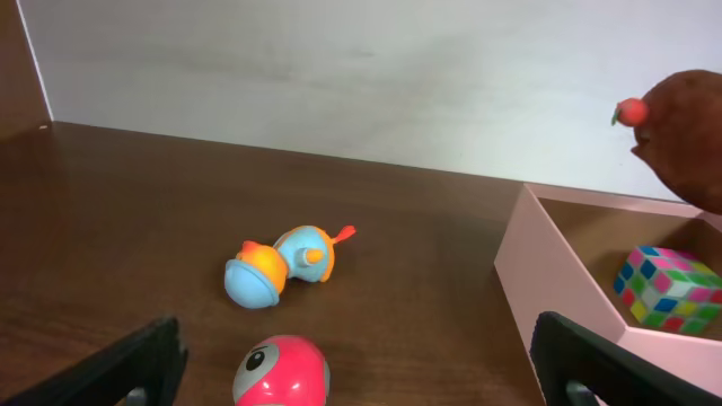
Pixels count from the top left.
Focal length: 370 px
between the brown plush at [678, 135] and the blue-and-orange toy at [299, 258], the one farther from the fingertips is the brown plush.
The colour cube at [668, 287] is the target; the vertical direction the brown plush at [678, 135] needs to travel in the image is down.
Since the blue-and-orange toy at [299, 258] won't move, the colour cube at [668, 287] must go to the left in the image to meet it.
